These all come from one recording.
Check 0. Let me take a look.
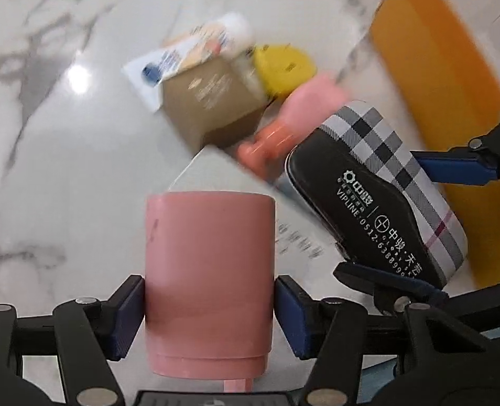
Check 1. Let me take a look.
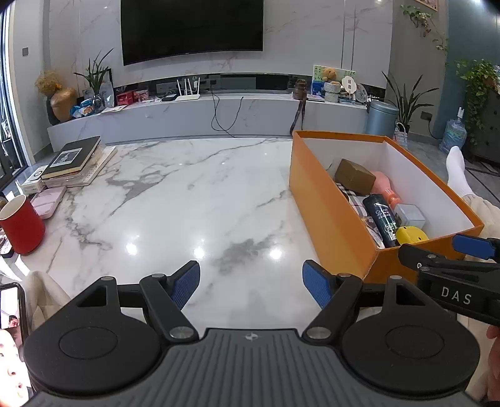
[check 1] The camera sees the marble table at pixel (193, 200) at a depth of 17.0 inches.
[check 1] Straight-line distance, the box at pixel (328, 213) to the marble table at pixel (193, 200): 10.1 inches.
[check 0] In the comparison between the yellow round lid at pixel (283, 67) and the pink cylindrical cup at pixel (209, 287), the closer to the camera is the pink cylindrical cup.
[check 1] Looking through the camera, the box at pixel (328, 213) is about 10.9 inches away.
